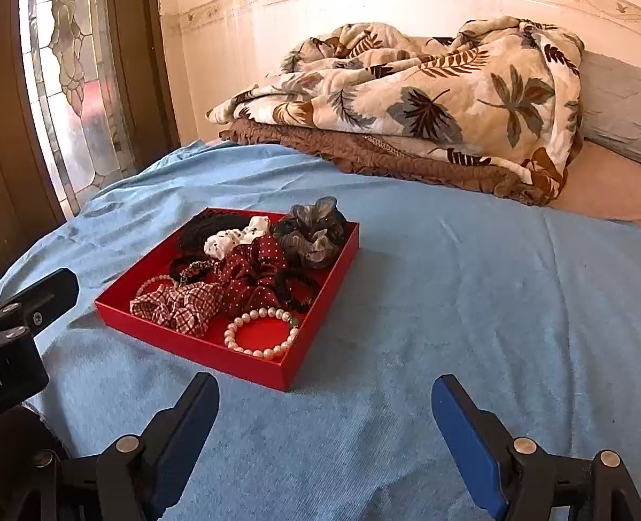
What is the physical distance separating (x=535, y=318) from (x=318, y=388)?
244mm

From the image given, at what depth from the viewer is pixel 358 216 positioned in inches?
19.57

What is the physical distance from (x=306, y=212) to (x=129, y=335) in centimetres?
25.1

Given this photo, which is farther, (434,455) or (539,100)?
(539,100)

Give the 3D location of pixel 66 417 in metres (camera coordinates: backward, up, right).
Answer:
(-0.222, -0.145, -0.250)

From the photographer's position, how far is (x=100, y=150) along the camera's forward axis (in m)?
0.948

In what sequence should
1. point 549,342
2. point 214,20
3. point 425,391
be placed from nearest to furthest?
point 425,391
point 549,342
point 214,20

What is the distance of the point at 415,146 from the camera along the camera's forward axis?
1.955 ft

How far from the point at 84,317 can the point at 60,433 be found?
5.40 inches

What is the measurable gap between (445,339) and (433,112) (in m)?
0.435

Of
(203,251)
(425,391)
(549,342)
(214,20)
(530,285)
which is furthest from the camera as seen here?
(214,20)

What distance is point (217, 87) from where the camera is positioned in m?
1.139

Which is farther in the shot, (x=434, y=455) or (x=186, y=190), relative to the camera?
(x=186, y=190)

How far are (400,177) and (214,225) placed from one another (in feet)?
1.282

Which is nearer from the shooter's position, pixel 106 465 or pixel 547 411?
pixel 106 465

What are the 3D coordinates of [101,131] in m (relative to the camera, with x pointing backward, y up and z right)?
(-0.930, 0.483, -0.781)

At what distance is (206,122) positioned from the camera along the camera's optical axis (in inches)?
49.60

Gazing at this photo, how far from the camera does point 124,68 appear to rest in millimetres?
914

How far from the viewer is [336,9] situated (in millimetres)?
793

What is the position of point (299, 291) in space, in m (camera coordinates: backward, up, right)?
(-0.337, -0.032, -0.021)

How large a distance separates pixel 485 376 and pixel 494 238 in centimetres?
25.4

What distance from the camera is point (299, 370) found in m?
0.267

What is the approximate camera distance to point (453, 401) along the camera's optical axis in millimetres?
92
